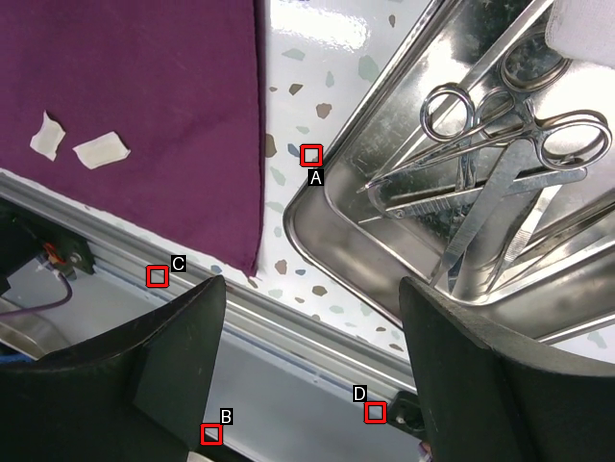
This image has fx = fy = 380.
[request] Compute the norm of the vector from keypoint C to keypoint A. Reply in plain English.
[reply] My estimate is 11.6 inches.
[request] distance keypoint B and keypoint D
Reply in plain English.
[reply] Approximately 22.0 inches.
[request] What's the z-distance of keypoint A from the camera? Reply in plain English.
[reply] Depth: 9.7 inches.
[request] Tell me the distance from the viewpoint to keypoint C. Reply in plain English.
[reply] Roughly 17.7 inches from the viewpoint.
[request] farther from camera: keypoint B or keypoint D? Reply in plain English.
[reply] Keypoint B, by depth.
